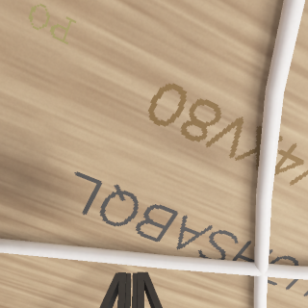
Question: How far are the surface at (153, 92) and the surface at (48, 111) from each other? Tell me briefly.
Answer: About 4.0 cm, straight-line.

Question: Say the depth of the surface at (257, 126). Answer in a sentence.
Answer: It's about 14.0 cm away.

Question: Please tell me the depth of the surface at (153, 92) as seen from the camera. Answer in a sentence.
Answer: It's roughly 13.2 cm from the lens.

